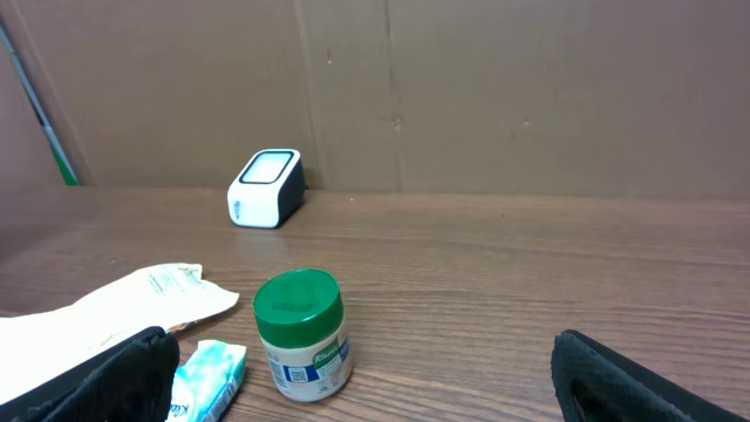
Question: Give your best guess for how wide the green-lidded jar at x=298, y=304 is. Tell me briefly.
Answer: Looks like 6.1 cm.

Question: Along whichever side is longest, how long is the green-lidded jar at x=298, y=304? Tell me briefly.
Answer: About 10.1 cm, I think.

Question: Tell me how far into the scene the green-lidded jar at x=298, y=304 sits, measured from the camera. Tell me briefly.
Answer: Somewhere near 28.0 cm.

